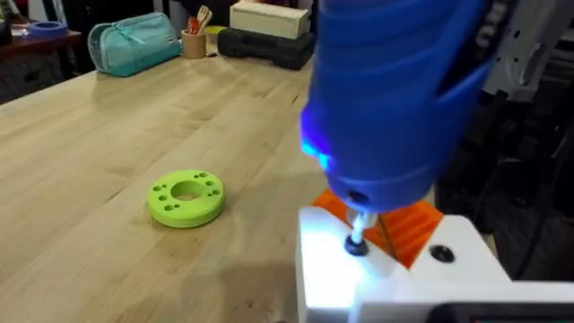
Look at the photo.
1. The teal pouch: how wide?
My estimate is 11.0 centimeters.
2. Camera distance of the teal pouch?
About 68.6 centimeters.
